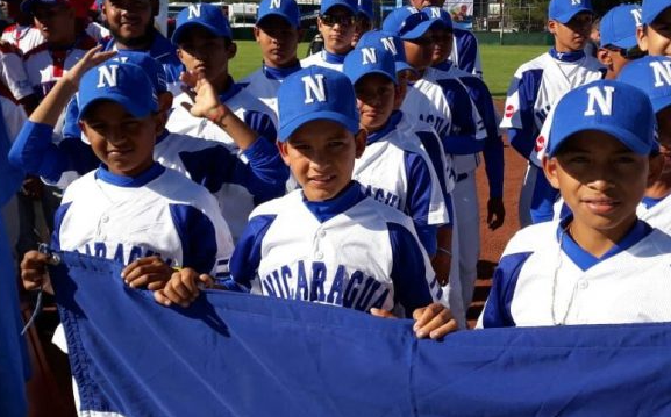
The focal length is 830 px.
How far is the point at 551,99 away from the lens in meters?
5.57

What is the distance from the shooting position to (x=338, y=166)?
316cm

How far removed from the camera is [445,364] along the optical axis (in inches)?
96.2

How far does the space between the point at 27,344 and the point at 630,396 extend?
88.9 inches

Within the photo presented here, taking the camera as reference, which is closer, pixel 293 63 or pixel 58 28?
pixel 293 63

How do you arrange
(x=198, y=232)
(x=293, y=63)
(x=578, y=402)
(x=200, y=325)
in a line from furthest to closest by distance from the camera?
(x=293, y=63), (x=198, y=232), (x=200, y=325), (x=578, y=402)

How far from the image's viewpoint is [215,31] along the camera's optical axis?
15.1ft

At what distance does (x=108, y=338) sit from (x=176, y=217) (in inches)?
23.8

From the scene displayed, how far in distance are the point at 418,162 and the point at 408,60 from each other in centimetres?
169

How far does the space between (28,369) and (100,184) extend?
82 cm

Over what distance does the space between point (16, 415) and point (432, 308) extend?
1538mm

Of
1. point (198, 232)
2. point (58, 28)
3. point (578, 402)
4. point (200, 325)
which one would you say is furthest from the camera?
point (58, 28)

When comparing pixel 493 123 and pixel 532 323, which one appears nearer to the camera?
pixel 532 323

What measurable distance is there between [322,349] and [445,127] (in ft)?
10.4

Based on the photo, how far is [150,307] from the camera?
290 centimetres

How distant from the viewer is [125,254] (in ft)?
11.1

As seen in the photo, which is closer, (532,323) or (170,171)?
(532,323)

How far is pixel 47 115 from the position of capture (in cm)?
377

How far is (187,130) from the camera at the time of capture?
4.55 meters

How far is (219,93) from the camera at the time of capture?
463cm

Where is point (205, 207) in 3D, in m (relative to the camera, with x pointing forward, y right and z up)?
(3.48, -0.54, 0.01)

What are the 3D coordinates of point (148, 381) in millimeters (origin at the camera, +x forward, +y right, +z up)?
(2977, -663, -613)

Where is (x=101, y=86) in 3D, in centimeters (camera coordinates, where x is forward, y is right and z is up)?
(337, -94, 49)
